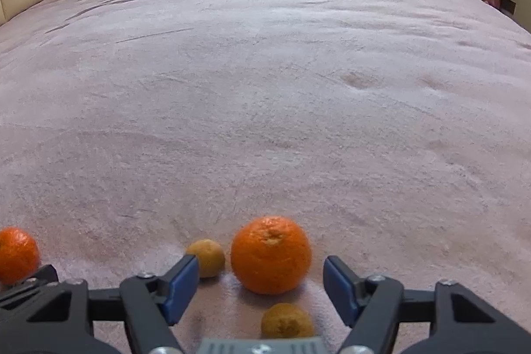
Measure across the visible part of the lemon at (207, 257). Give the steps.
True span ~ 2.5 cm
Endpoints: (198, 240), (217, 275)
Apparent span = sqrt((217 - 198)**2 + (275 - 240)**2) = 40 px
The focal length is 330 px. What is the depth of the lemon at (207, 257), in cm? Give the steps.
Distance from the camera = focal length * true span / apparent span = 330 * 2.5 / 40 = 20.6 cm
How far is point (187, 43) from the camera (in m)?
0.472
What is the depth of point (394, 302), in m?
0.080
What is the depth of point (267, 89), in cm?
35.3
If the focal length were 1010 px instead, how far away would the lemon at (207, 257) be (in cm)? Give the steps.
Distance from the camera = focal length * true span / apparent span = 1010 * 2.5 / 40 = 63.1 cm
